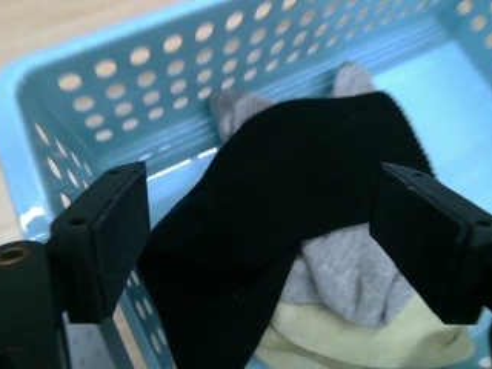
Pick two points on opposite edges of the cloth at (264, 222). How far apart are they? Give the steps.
True size ≈ 16.7 cm
Opposite edges: (165, 327), (385, 96)
Size in pixels = √((385 - 165)² + (327 - 96)²) = 319 px
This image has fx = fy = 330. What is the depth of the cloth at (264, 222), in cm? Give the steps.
Depth = focal length · true size / size in pixels = 330 · 16.7 / 319 = 17.3 cm
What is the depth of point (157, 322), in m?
0.149
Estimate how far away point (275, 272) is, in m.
0.155
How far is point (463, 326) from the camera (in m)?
0.174
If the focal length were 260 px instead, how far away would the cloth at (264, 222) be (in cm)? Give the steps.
Depth = focal length · true size / size in pixels = 260 · 16.7 / 319 = 13.6 cm
